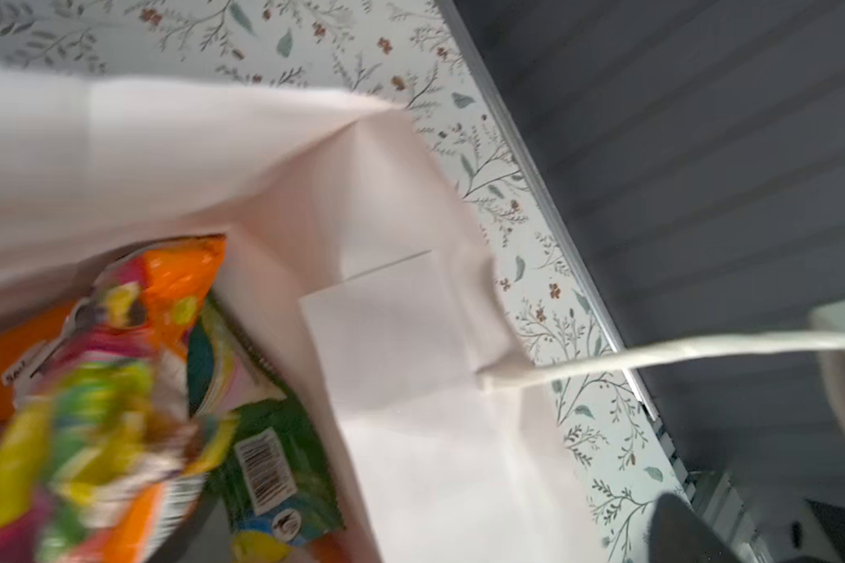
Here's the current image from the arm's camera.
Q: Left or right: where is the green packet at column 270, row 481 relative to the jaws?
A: Left, no doubt.
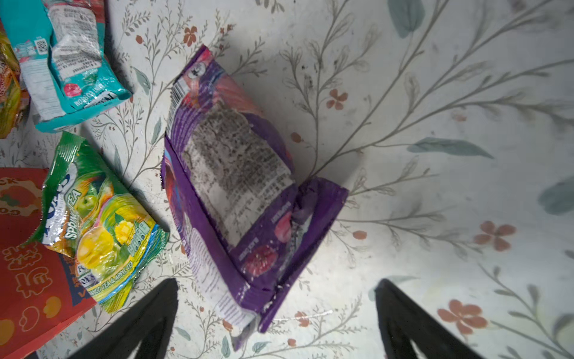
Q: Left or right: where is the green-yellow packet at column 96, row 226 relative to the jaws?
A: Left, no doubt.
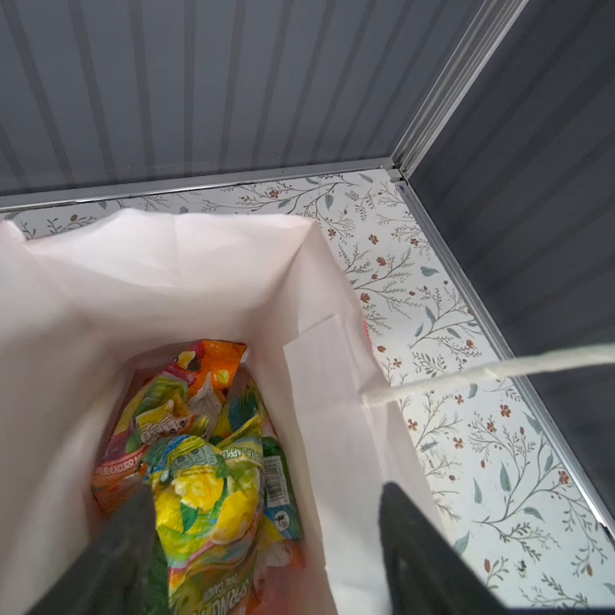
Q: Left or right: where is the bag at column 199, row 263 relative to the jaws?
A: Left, no doubt.
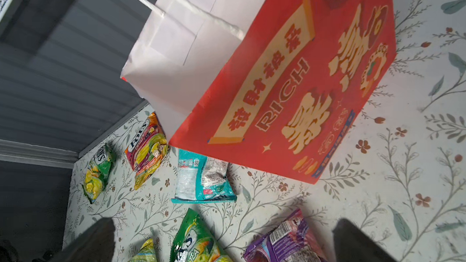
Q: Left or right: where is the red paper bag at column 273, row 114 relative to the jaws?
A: Right, no doubt.
